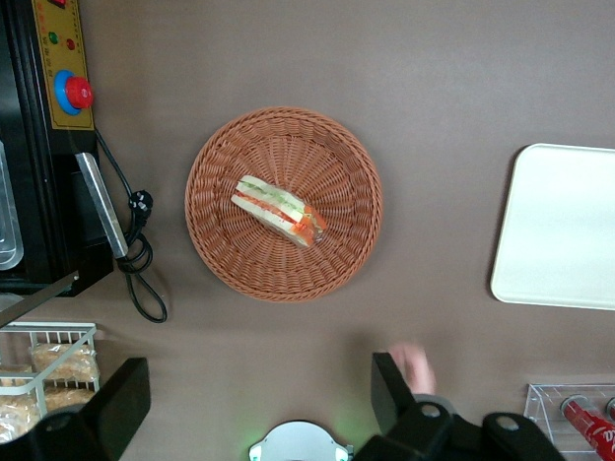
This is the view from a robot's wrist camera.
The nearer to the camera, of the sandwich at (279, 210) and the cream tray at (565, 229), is the sandwich.
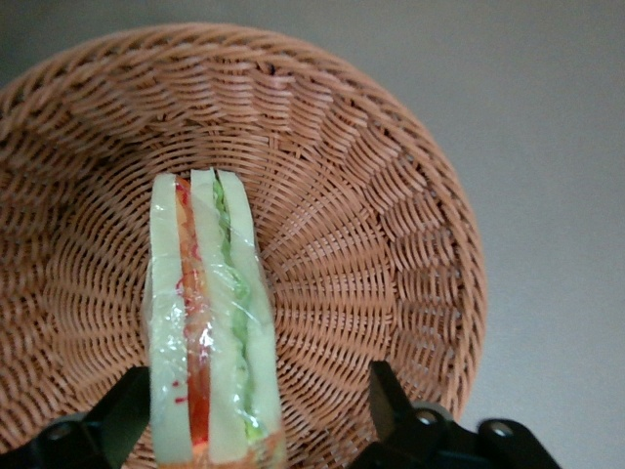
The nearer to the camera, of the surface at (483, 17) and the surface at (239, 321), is the surface at (239, 321).
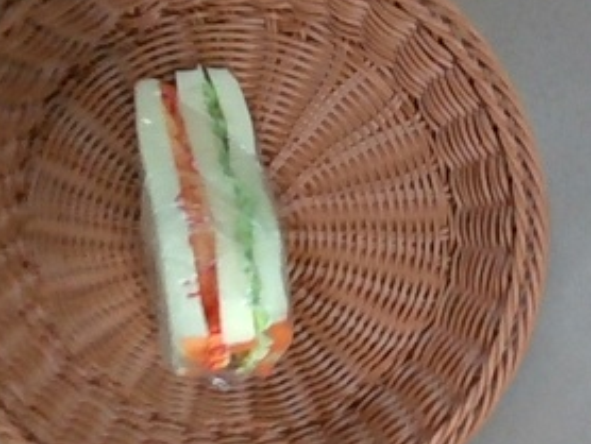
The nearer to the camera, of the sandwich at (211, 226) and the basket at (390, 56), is the sandwich.
